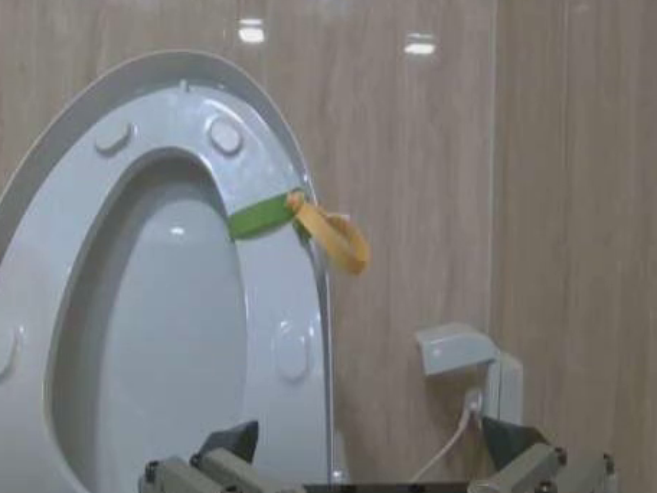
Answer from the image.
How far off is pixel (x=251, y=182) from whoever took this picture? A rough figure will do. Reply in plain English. In this image, the depth of pixel (x=251, y=182) is roughly 544mm.
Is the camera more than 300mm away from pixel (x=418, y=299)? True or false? True.
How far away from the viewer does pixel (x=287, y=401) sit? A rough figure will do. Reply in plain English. Pixel (x=287, y=401) has a depth from the camera of 462mm.
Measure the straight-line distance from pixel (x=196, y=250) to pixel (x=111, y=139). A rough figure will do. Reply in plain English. Measured point to point, pixel (x=196, y=250) and pixel (x=111, y=139) are 134mm apart.
